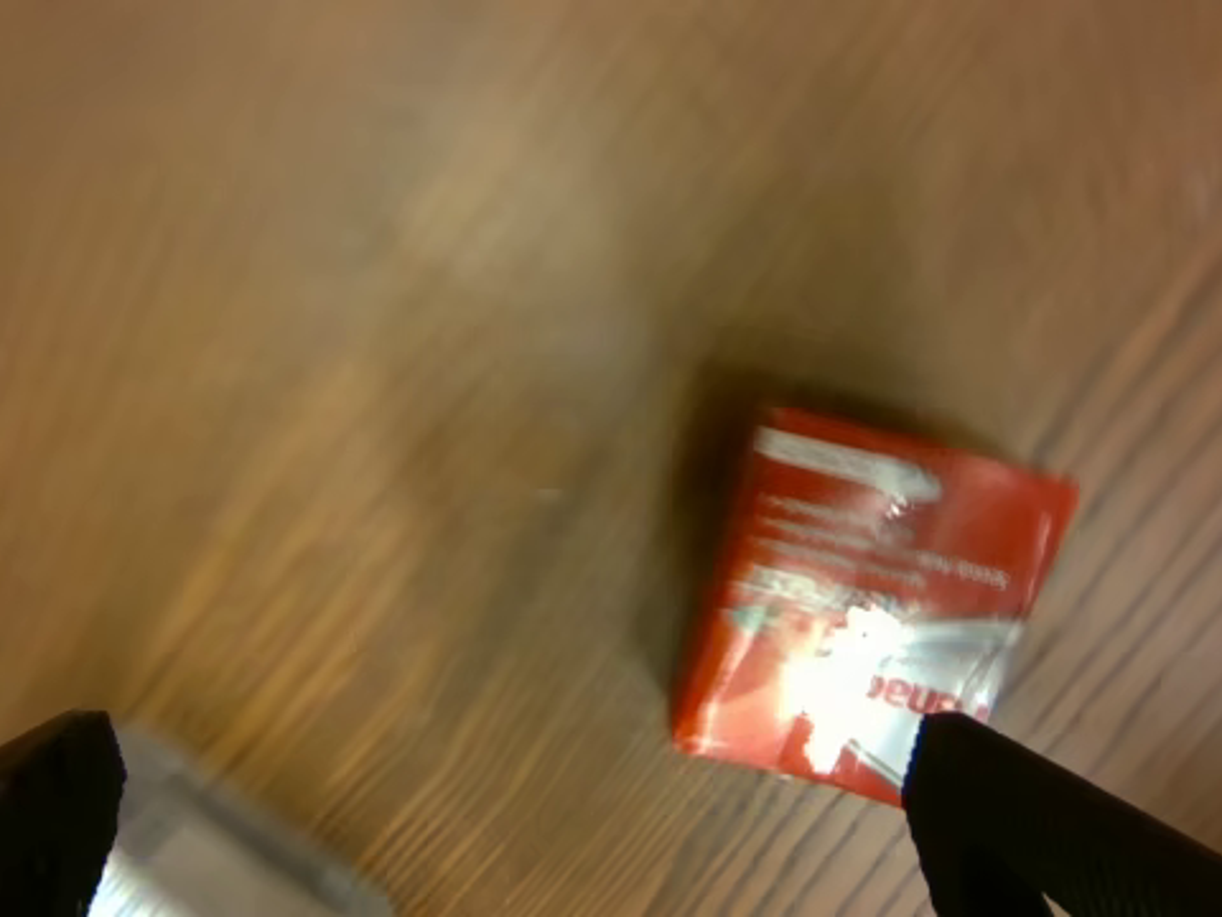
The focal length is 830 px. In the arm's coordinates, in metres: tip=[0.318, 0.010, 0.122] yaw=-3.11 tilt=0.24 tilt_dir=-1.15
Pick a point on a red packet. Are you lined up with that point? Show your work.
Red packet: at (897, 533)
Where the gripper would land: (551, 482)
Error right in the image ≈ 0.080 m
Error up in the image ≈ -0.003 m
Image right, in the arm's axes = (cos(yaw), sin(yaw)) = (cos(-3.11), sin(-3.11)) = (-1.000, -0.032)
Image up, in the arm's axes = (-sin(yaw), cos(yaw)) = (0.032, -1.000)
Move = error right × image right + error up × image up = 0.080 × (-1.000, -0.032) + (-0.003) × (0.032, -1.000) = (-0.080, 0.000) m
Target = tip + move = (0.318, 0.010) + (-0.080, 0.000) = (0.238, 0.010) m
Distance to move = √((-0.080)² + 0.000²) = 0.080 m
Lined up (within 0.02 m)? 0.080 ≥ 0.02, so no
